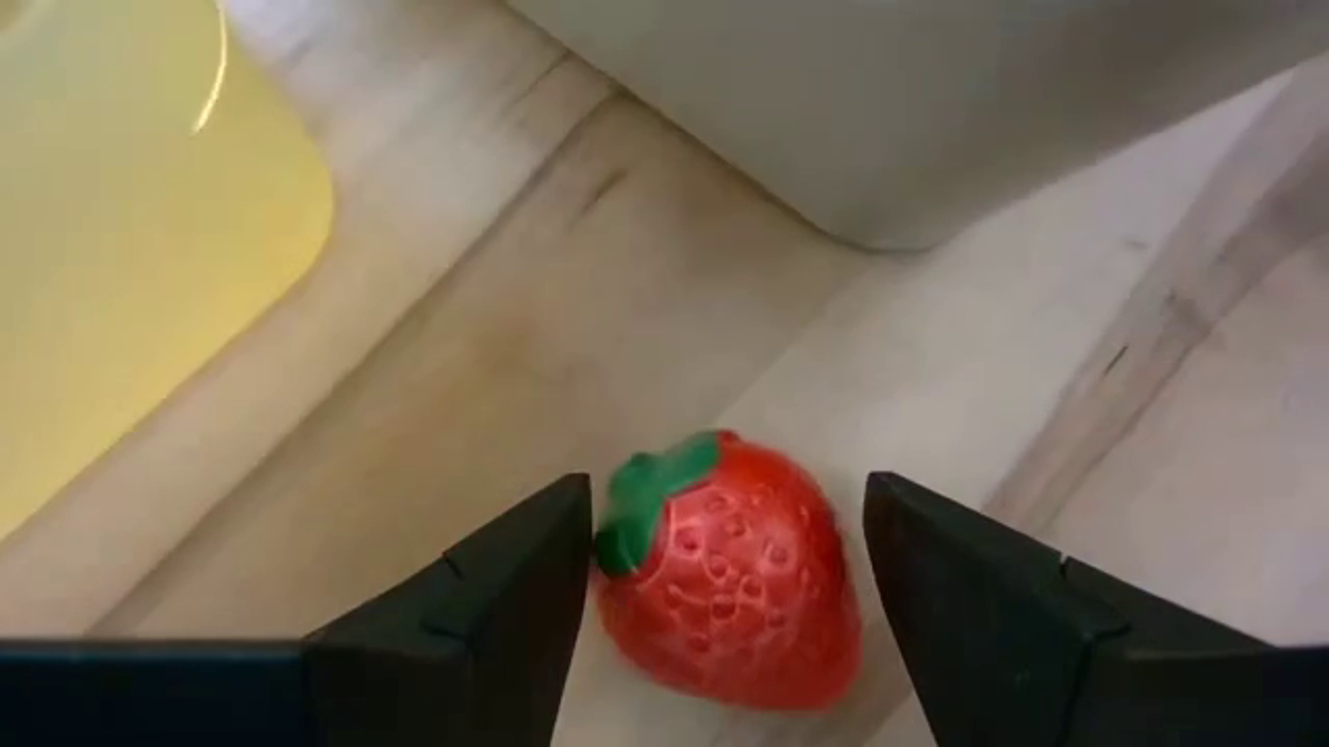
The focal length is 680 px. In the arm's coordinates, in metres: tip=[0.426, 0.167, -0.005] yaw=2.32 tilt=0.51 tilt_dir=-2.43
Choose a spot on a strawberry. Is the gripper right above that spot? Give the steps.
Strawberry: at (731, 565)
Spot straight below the gripper: (732, 497)
Error right in the image ≈ -0.002 m
Error up in the image ≈ -0.009 m
Image right, in the arm's axes = (cos(yaw), sin(yaw)) = (cos(2.32), sin(2.32)) = (-0.681, 0.732)
Image up, in the arm's axes = (-sin(yaw), cos(yaw)) = (-0.732, -0.681)
Move = error right * image right + error up * image up = -0.002 * (-0.681, 0.732) + (-0.009) * (-0.732, -0.681) = (0.008, 0.005) m
New position = tip + move = (0.426, 0.167) + (0.008, 0.005) = (0.434, 0.172) m
Length of the move = sqrt(0.008^2 + 0.005^2) = 0.009 m
Lined up (within 0.02 m)? 0.009 < 0.02, so yes
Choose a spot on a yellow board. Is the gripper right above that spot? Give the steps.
Yellow board: at (125, 229)
Spot straight below the gripper: (732, 497)
Error right in the image ≈ -0.079 m
Error up in the image ≈ 0.033 m
Image right, in the arm's axes = (cos(yaw), sin(yaw)) = (cos(2.32), sin(2.32)) = (-0.681, 0.732)
Image up, in the arm's axes = (-sin(yaw), cos(yaw)) = (-0.732, -0.681)
Move = error right * image right + error up * image up = -0.079 * (-0.681, 0.732) + 0.033 * (-0.732, -0.681) = (0.030, -0.080) m
New position = tip + move = (0.426, 0.167) + (0.030, -0.080) = (0.456, 0.087) m
Length of the move = sqrt(0.030^2 + (-0.080)^2) = 0.085 m
Lined up (within 0.02 m)? 0.085 >= 0.02, so no
